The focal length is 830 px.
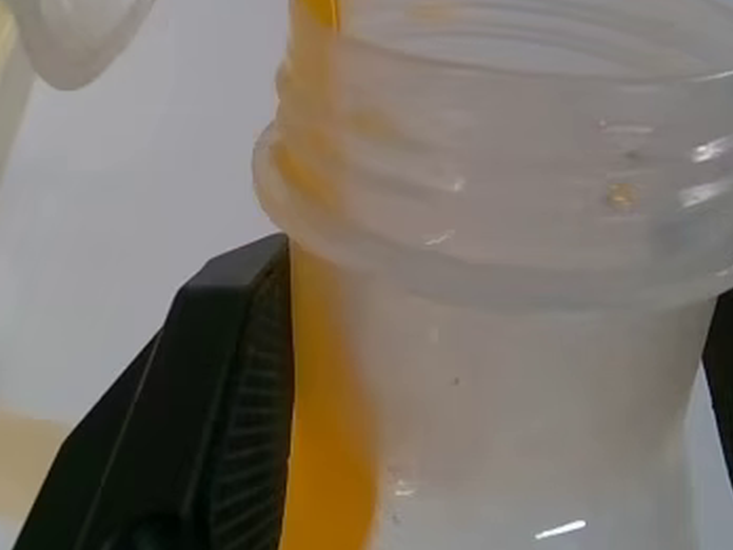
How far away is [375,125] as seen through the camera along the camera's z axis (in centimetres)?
7.9

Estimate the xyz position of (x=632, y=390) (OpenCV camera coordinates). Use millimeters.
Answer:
(28, 12, 87)

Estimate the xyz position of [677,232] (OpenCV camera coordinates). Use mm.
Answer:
(30, -4, 80)

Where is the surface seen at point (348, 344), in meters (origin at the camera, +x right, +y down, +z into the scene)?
(-0.002, 0.007, 0.085)

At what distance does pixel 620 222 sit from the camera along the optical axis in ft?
0.26

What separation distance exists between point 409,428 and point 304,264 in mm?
21

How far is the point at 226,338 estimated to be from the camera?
7.2 cm

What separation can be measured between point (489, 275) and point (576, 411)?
0.02 metres

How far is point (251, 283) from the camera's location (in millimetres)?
78

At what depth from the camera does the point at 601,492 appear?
0.332 feet

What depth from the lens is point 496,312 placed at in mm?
77

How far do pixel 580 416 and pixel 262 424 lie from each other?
0.03 meters

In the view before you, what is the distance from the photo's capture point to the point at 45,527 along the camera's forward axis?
0.208 feet

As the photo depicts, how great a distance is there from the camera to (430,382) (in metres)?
0.09

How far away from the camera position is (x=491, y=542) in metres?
0.11

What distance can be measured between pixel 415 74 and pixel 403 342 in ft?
0.08
